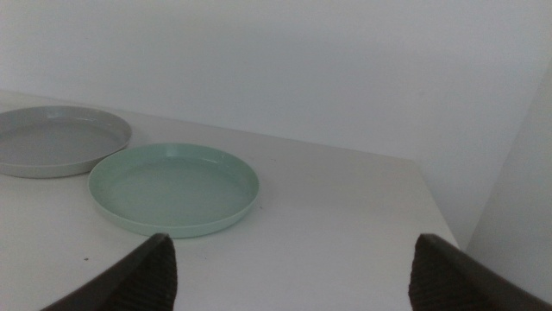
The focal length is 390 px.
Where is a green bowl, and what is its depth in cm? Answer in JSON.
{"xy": [172, 187], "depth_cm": 45.6}
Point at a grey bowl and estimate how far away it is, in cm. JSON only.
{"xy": [56, 138], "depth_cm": 53.2}
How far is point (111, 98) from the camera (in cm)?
65.3
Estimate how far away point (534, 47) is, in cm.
54.9
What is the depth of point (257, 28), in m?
0.58
